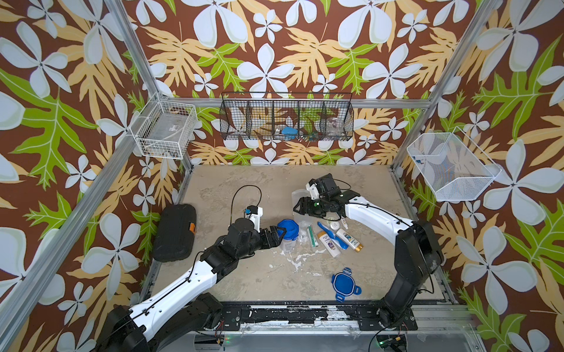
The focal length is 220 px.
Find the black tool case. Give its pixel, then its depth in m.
(174, 232), 0.902 m
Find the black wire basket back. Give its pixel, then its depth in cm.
(273, 116), 98.8 cm
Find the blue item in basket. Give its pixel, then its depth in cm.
(289, 132), 96.1 cm
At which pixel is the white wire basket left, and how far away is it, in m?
(165, 129), 0.868 m
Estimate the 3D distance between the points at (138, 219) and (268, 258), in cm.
52.9
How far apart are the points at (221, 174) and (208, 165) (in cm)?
13.1
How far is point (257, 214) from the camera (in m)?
0.72
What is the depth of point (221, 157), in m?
1.24
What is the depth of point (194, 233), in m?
0.95
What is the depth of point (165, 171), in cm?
103.6
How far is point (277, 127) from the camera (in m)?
1.01
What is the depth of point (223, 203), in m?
1.08
